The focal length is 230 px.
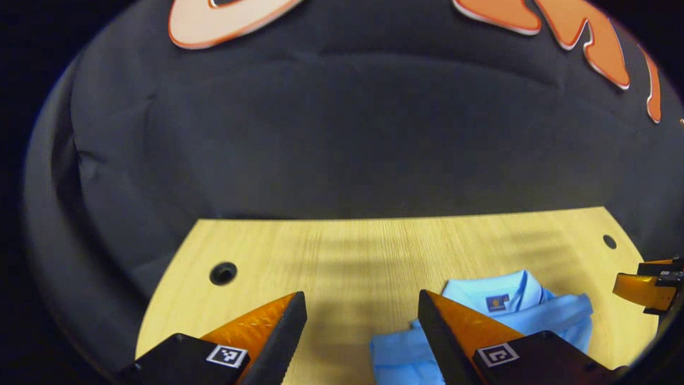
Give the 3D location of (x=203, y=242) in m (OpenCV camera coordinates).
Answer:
(-0.290, 0.111, 0.402)

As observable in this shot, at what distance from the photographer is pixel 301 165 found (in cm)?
36.5

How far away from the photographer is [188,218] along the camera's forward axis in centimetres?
43.7

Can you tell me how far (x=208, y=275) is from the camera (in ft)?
1.072

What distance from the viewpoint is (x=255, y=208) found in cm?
42.9

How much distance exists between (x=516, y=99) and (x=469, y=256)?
1.027ft

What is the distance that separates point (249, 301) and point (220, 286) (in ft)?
0.216

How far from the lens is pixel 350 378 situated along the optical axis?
180 mm

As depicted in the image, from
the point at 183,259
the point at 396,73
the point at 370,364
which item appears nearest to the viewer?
the point at 370,364

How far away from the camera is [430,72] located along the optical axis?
26.0 cm

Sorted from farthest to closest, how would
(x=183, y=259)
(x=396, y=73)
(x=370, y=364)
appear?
(x=183, y=259), (x=396, y=73), (x=370, y=364)

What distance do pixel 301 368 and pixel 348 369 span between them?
58 millimetres

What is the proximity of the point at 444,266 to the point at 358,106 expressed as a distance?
0.306 metres

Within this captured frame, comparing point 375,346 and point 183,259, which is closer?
point 375,346

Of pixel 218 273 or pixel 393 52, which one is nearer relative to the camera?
pixel 393 52

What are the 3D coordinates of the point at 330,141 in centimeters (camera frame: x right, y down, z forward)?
(-1.9, -8.8, 33.7)

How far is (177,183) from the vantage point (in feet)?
1.262

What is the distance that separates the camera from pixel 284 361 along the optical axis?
79 mm

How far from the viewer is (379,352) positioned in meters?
0.206

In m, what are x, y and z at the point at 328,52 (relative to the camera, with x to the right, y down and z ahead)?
(-0.024, -0.215, 0.254)

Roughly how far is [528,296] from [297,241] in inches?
15.93

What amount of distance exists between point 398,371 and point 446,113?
0.395 meters
